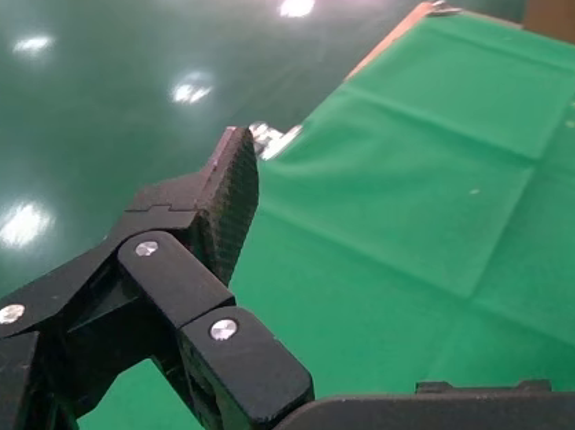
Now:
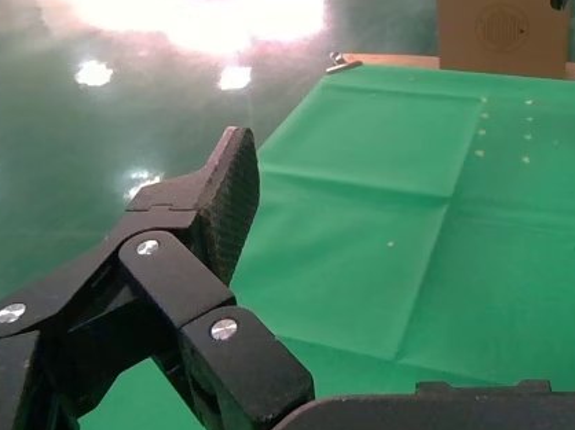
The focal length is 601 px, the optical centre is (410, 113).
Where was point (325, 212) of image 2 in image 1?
[413, 147]
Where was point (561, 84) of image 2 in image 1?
out of view
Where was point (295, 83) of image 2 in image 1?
[369, 20]
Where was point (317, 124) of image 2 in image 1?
[412, 62]
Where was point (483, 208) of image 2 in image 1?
[569, 177]
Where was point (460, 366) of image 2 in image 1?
[532, 321]
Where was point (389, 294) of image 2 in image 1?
[470, 239]
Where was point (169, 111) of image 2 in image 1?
[240, 24]
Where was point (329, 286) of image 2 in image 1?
[412, 218]
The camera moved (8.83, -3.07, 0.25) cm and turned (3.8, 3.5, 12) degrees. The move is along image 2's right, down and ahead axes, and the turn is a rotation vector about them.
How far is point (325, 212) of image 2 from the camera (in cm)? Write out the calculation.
In image 1: (413, 147)
Lens distortion: small
Corrected for the turn = (413, 147) rotated by (-3.8, -3.5, -12) degrees = (388, 189)
Disparity in x = 388 - 325 = 63 px
Pixels from centre = 388 - 410 = -22 px
Depth = (focal length * move right - pixels from centre * move ahead) / disparity = (601 * 8.83 - (-22) * 0.25) / 63 = (5306.83 - (-5.5)) / 63 = 5312.33 / 63 = 84.3 cm
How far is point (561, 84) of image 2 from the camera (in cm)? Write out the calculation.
In image 1: out of view, so can't triangulate
Depth by eye ≈ 111.6 cm
